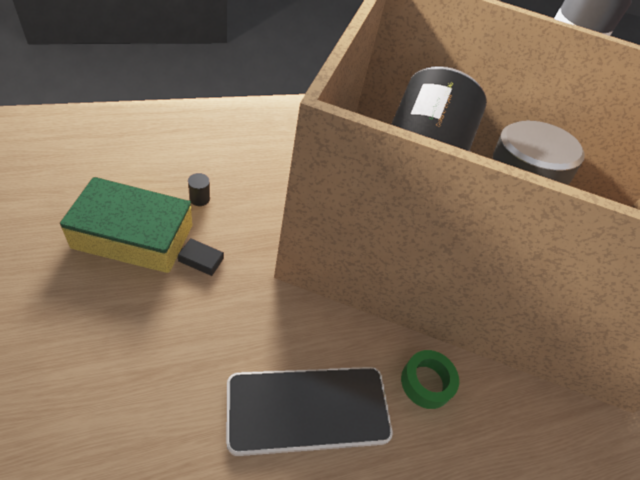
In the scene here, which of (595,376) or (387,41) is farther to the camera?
(387,41)

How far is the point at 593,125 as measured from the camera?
529 mm

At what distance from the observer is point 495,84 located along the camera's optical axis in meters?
0.531

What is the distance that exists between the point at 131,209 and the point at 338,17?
2270 mm

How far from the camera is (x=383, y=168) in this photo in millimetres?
344

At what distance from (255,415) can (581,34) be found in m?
0.473

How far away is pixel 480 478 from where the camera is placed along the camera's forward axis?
40.7 centimetres

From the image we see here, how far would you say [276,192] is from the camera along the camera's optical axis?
571 mm

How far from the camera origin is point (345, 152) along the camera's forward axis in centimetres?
34.5

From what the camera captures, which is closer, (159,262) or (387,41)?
(159,262)

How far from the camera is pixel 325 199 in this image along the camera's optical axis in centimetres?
38.7

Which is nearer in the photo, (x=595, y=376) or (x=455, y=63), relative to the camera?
(x=595, y=376)

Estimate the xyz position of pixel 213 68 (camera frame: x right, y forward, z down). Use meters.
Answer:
(-0.447, 2.000, -0.720)

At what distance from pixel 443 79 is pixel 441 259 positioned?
154 millimetres

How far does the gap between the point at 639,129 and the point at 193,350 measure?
519 millimetres

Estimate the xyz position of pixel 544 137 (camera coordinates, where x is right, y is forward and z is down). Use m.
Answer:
(0.235, 0.499, -0.108)

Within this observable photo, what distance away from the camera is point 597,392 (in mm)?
461
